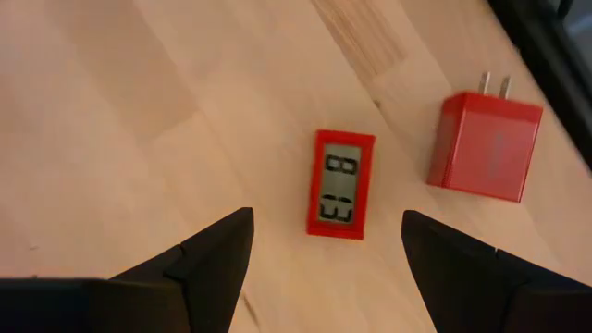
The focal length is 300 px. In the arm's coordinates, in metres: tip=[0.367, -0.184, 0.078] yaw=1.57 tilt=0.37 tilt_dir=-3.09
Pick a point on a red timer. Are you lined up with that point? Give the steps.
Red timer: at (341, 183)
Spot straight below the gripper: (318, 204)
Offset right in the image: about 0.013 m
Offset up in the image: about 0.013 m
Image right, in the arm's axes = (cos(yaw), sin(yaw)) = (cos(1.57), sin(1.57)) = (0.001, 1.000)
Image up, in the arm's axes = (-sin(yaw), cos(yaw)) = (-1.000, 0.001)
Move = offset right * image right + offset up * image up = 0.013 * (0.001, 1.000) + 0.013 * (-1.000, 0.001) = (-0.013, 0.013) m
Goal = tip + move = (0.367, -0.184) + (-0.013, 0.013) = (0.354, -0.171) m
Length of the move = sqrt((-0.013)^2 + 0.013^2) = 0.018 m
Lined up (within 0.02 m)? 0.018 < 0.02, so yes
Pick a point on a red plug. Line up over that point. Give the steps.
Red plug: at (486, 146)
Spot straight below the gripper: (318, 204)
Offset right in the image: about 0.089 m
Offset up in the image: about 0.033 m
Image right, in the arm's axes = (cos(yaw), sin(yaw)) = (cos(1.57), sin(1.57)) = (0.001, 1.000)
Image up, in the arm's axes = (-sin(yaw), cos(yaw)) = (-1.000, 0.001)
Move = offset right * image right + offset up * image up = 0.089 * (0.001, 1.000) + 0.033 * (-1.000, 0.001) = (-0.033, 0.089) m
Goal = tip + move = (0.367, -0.184) + (-0.033, 0.089) = (0.334, -0.095) m
Length of the move = sqrt((-0.033)^2 + 0.089^2) = 0.095 m
Already lined up (within 0.02 m)? 0.095 >= 0.02, so no
